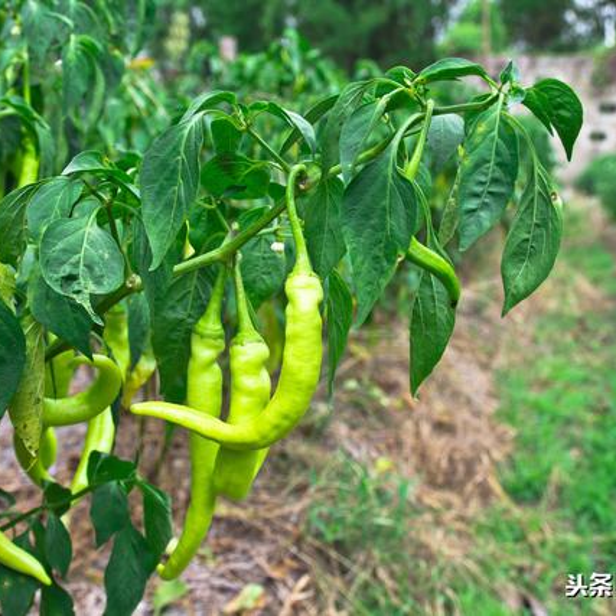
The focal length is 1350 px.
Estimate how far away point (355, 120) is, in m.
0.731
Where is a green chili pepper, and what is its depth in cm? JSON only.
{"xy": [199, 446], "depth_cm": 79.0}
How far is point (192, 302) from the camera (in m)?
0.803
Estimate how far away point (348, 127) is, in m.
0.730
